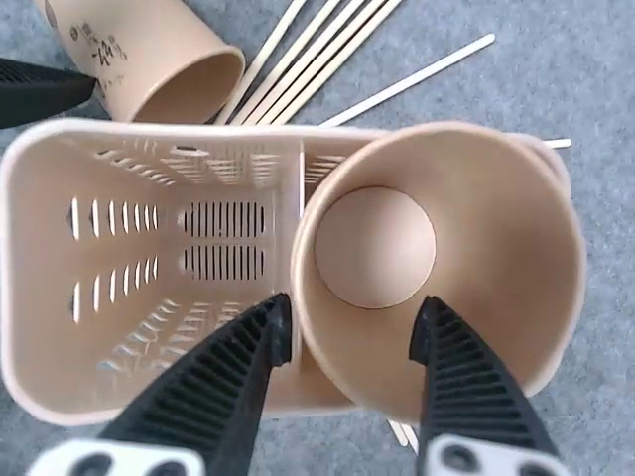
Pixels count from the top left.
Tell me the distance from the viewpoint to the surface at (407, 236). (in millimetres) Number only.
205
In this image, is the beige slotted plastic basket at pixel (130, 267) over 450mm away from the camera? True or false?
False
Depth reading at the brown paper cup at pixel (377, 248)? (in millimetres) Number only.
204
Could you estimate how far the surface at (511, 253) is from the camera? (in millimetres) Number only.
157
Find the depth of the surface at (194, 113). (in millimetres) Number only.
275
In three-dimensional space, how far apart are the beige slotted plastic basket at pixel (130, 267) and the brown paper cup at pixel (377, 248)? (in millimetres) Number only.
116
